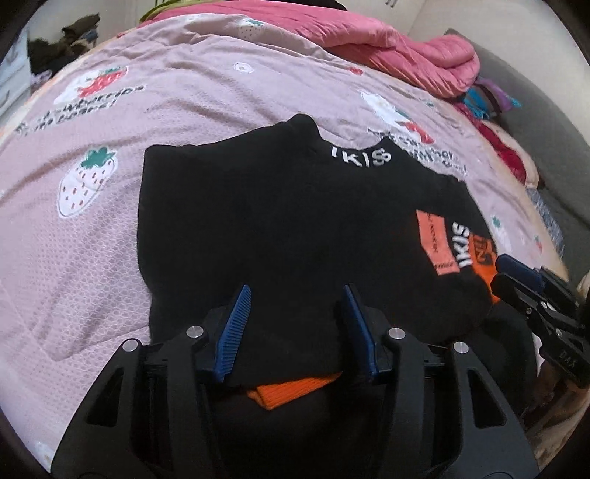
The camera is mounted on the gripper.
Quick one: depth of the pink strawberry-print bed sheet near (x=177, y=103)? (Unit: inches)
7.8 inches
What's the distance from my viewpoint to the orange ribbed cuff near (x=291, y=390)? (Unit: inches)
3.5 inches
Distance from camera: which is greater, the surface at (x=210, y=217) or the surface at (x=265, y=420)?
the surface at (x=210, y=217)
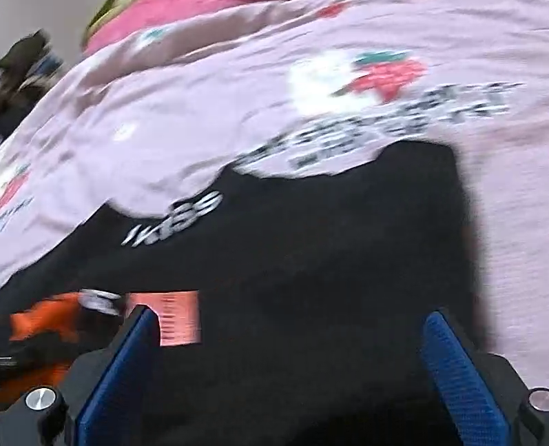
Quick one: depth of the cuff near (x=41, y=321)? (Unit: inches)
8.4 inches
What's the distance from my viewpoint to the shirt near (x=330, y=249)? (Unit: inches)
9.7 inches
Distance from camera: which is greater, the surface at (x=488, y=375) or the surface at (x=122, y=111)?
the surface at (x=122, y=111)
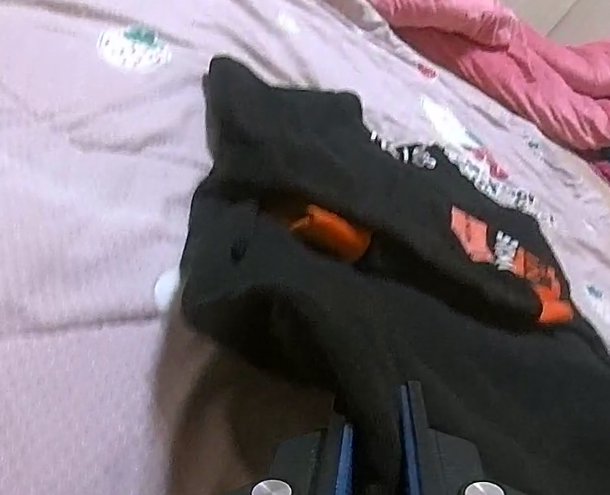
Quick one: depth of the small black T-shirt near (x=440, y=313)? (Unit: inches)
12.0 inches
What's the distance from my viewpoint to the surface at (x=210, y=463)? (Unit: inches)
6.7 inches
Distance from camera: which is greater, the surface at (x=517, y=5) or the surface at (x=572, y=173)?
the surface at (x=517, y=5)
